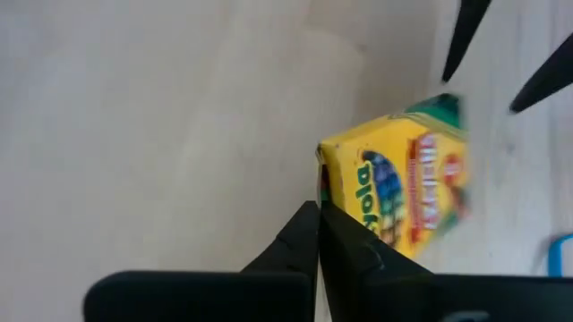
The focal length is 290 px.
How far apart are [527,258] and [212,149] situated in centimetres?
20.1

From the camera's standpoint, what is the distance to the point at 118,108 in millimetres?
168

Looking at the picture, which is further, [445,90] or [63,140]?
[445,90]

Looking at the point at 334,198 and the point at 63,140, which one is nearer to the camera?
the point at 334,198

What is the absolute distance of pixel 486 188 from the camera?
0.184 metres

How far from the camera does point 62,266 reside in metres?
0.142

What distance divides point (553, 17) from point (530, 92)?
0.471 feet

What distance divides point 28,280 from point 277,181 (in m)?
0.131

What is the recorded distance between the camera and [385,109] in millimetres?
190

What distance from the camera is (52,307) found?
0.450ft

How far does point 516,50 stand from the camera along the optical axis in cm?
22.0

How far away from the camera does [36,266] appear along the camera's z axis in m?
0.141

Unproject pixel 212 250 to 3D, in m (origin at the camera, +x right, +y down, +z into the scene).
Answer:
(-0.040, 0.046, 0.153)

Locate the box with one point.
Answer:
[403,192]

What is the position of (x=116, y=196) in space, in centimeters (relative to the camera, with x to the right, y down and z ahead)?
(-9.2, 1.7, 15.5)

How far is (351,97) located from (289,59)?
0.157ft

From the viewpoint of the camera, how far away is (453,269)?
167 millimetres
